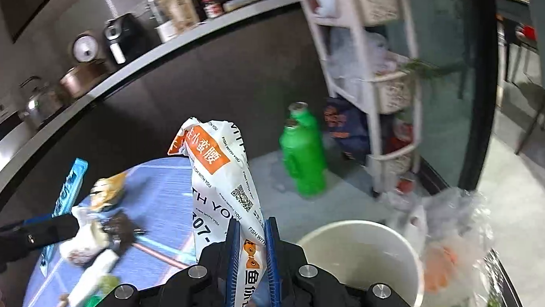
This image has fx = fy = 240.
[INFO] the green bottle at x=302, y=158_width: 16.1 cm
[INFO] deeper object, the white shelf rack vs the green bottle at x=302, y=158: the green bottle
